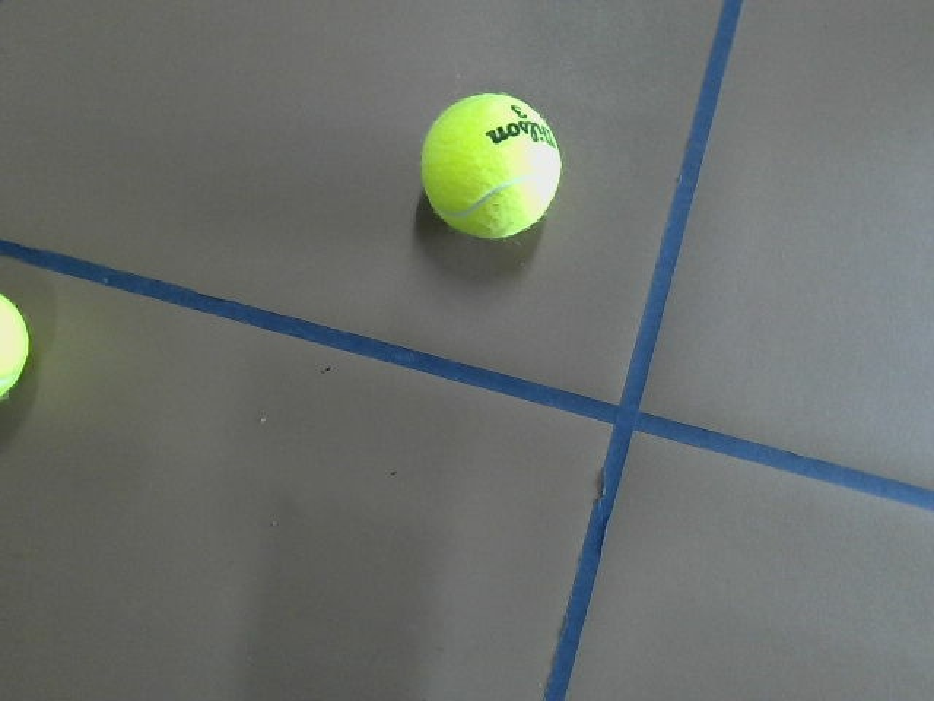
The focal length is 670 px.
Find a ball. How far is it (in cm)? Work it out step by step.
Location: (491, 156)
Endpoints: (491, 94), (491, 237)
Apparent size = 237 - 94 = 143 px
Actual size ≈ 6.5 cm
Depth = focal length · actual size / apparent size = 670 · 6.5 / 143 = 30.5 cm
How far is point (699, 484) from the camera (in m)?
0.350
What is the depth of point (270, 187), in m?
0.369
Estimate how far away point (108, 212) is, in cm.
37.0
